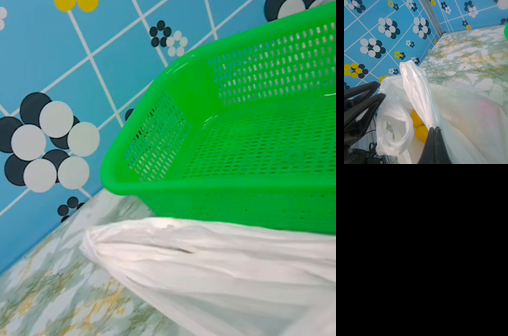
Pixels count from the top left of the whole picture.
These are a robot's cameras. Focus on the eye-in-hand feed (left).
* **the surface at (35, 142)–the green basket seen at (222, 193) distance:** 33.7 cm
* **range the surface at (79, 106) to the surface at (42, 328):** 32.2 cm
* **the surface at (217, 207) camera distance:** 41.1 cm
* **sensor-to-green basket seen at (222, 193) distance:** 38.1 cm
* **Euclidean distance the surface at (70, 94) to the surface at (217, 207):** 30.9 cm
* **point-to-point distance the surface at (53, 13)–the surface at (297, 84):** 34.2 cm
* **the surface at (35, 142) camera range:** 58.6 cm
